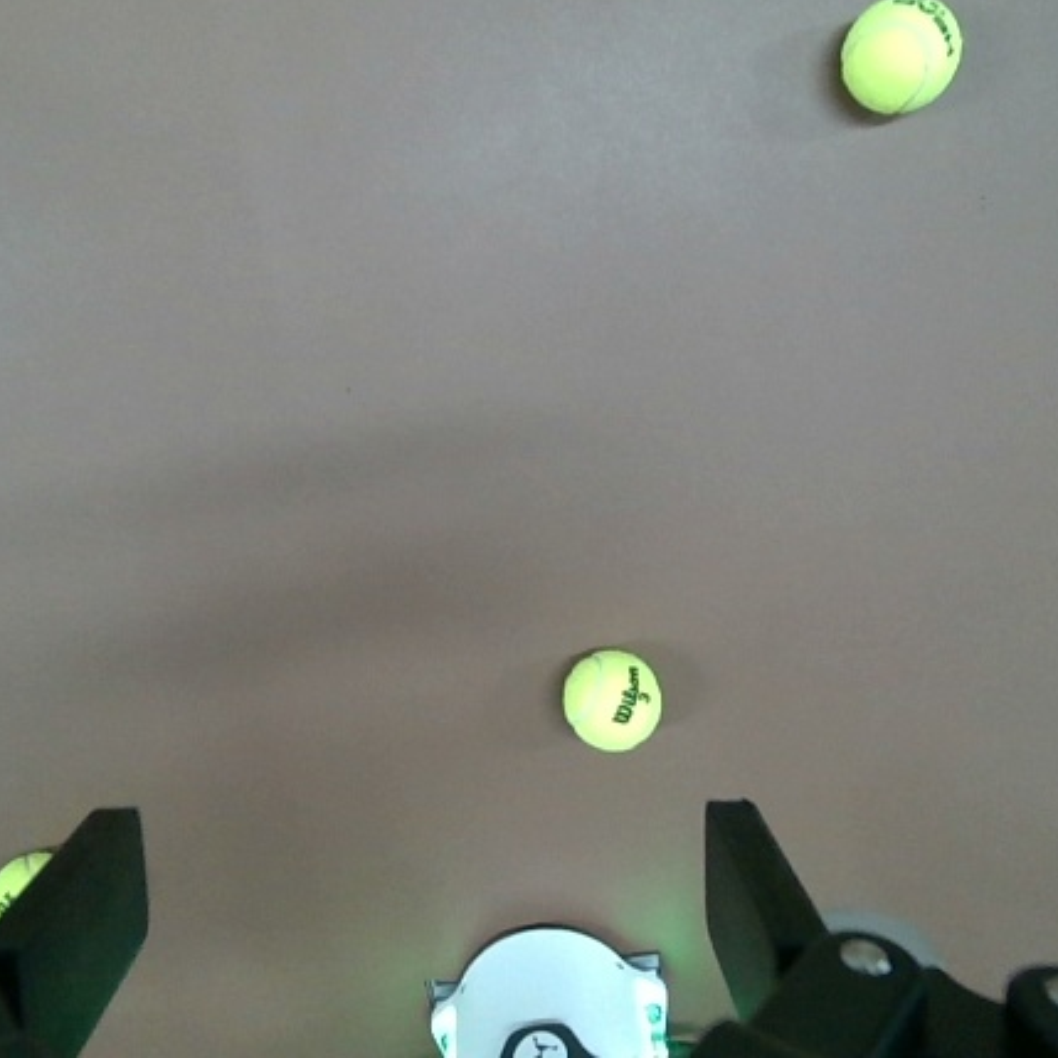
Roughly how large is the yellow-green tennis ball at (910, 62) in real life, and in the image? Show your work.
True span ≈ 6.5 cm
Endpoints: (861, 13), (940, 92)
Span in pixels = √((940 − 861)² + (92 − 13)²) = 112 px
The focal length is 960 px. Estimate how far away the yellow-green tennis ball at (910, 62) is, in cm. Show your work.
Depth = focal length × true span ÷ span in pixels = 960 × 6.5 ÷ 112 = 55.7 cm
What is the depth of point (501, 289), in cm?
63.3
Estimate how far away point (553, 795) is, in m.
0.718
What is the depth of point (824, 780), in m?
0.711
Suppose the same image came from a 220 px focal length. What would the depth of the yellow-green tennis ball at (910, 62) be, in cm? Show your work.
Depth = focal length × true span ÷ span in pixels = 220 × 6.5 ÷ 112 = 12.8 cm
